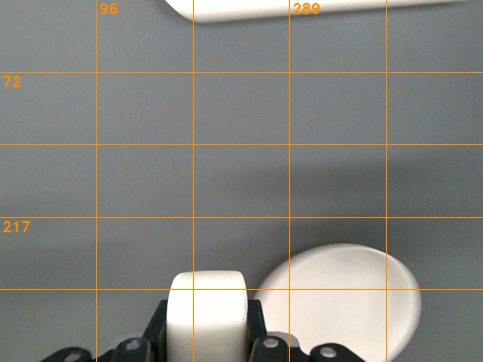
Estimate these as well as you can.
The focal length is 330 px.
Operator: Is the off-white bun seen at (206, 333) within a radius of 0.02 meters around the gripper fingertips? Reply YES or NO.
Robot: NO.
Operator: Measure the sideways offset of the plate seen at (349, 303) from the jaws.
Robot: 0.159 meters right.
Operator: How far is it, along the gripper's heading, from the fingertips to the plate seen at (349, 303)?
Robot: 0.246 meters.
